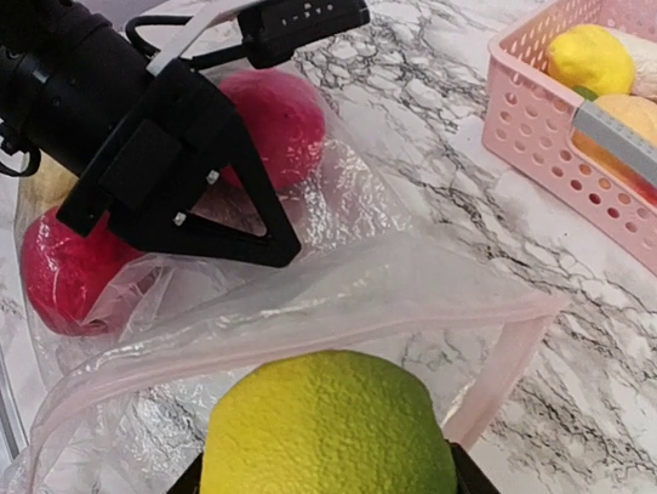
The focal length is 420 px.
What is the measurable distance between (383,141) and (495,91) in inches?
3.46

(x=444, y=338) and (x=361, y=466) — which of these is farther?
(x=444, y=338)

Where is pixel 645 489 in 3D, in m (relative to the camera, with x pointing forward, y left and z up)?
(0.152, -0.172, -0.128)

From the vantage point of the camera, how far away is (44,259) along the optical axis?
17.3 cm

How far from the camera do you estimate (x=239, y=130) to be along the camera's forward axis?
0.153 meters

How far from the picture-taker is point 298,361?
84mm

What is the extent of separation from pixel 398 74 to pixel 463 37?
0.097 metres

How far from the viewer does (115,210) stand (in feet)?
0.467

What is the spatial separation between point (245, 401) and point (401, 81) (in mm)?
304

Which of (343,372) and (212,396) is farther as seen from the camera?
(212,396)

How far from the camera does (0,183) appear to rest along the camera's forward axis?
315 millimetres

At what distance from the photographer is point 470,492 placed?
0.069 meters

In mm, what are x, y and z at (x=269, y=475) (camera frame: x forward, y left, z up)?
(64, 10, -39)

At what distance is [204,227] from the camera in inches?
6.99

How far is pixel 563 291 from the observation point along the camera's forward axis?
21.7cm

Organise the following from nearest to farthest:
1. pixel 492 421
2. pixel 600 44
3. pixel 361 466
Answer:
1. pixel 361 466
2. pixel 492 421
3. pixel 600 44

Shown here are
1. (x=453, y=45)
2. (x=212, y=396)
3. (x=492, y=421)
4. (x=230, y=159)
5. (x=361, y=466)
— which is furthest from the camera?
(x=453, y=45)

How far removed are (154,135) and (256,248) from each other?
0.080 metres

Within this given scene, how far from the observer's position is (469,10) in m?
0.385

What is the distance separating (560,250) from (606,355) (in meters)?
0.070

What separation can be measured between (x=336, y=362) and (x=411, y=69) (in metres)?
0.309

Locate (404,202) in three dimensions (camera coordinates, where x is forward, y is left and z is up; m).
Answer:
(0.258, -0.047, 0.028)

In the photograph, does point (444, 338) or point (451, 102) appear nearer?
point (444, 338)
